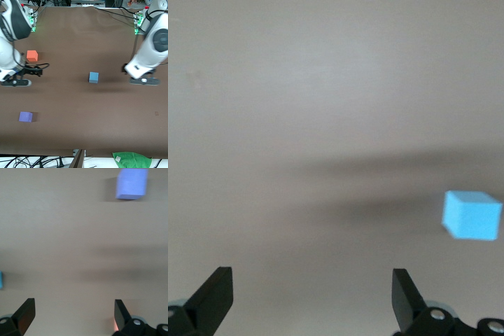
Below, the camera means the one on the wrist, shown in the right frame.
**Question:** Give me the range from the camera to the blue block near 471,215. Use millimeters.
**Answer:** 402 millimeters

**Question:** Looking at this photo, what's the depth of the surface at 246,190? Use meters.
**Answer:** 0.474 meters

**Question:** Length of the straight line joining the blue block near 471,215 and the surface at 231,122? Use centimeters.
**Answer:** 40.4 centimeters

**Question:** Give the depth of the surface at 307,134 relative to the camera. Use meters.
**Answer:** 0.446 meters

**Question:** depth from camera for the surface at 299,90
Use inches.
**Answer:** 16.9 inches

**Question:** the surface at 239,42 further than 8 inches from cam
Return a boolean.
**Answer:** True

